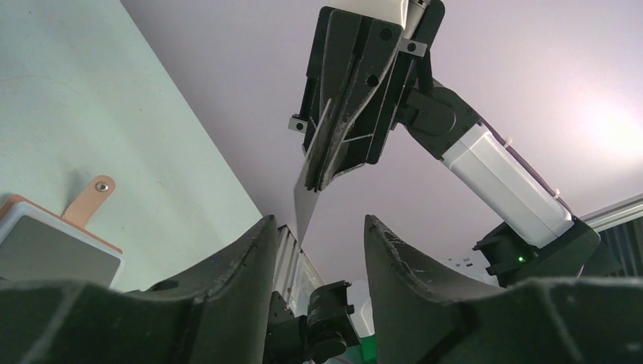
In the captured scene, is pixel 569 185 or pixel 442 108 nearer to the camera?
pixel 442 108

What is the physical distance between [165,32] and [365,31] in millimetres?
552

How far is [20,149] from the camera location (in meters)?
0.292

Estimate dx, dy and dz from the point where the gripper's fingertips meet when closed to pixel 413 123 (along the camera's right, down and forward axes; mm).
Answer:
(87, -75, 159)

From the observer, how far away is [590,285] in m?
0.033

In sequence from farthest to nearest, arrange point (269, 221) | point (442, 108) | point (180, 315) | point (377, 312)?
point (442, 108) → point (269, 221) → point (377, 312) → point (180, 315)

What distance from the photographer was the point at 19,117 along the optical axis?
30.4 cm

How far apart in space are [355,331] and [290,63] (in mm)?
490

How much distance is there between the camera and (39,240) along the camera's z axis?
25.2 centimetres

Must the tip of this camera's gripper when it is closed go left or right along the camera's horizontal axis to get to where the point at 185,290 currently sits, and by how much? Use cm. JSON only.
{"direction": "left", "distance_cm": 2.7}

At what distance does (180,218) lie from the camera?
448 millimetres

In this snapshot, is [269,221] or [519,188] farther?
[519,188]

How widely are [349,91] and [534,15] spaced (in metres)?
0.533

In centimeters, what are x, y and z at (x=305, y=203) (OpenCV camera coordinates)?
(-1.0, 1.2, 19.0)

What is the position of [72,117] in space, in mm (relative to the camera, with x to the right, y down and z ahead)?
(-278, -73, 357)

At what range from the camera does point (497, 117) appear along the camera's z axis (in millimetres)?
621

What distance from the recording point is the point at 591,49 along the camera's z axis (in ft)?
1.842

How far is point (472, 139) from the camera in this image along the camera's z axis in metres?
0.324

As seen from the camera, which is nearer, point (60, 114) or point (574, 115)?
point (60, 114)

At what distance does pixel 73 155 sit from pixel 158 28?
1.278 feet

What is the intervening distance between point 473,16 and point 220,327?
0.648m

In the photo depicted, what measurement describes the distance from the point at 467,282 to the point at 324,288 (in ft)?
1.440

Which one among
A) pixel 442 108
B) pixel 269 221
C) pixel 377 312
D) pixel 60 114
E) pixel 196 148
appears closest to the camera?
pixel 377 312

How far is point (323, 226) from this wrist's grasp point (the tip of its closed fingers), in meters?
0.631

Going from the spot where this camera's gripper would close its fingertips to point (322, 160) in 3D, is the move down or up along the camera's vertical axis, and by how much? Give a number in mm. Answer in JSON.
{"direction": "up", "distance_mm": 31}

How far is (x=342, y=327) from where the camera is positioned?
1.425ft

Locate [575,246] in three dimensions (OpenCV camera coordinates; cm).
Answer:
(27.9, 7.0, 35.7)
